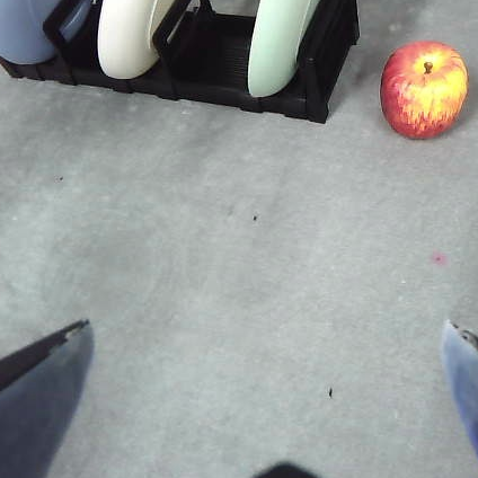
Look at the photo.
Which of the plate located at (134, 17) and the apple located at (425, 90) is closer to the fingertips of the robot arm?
the apple
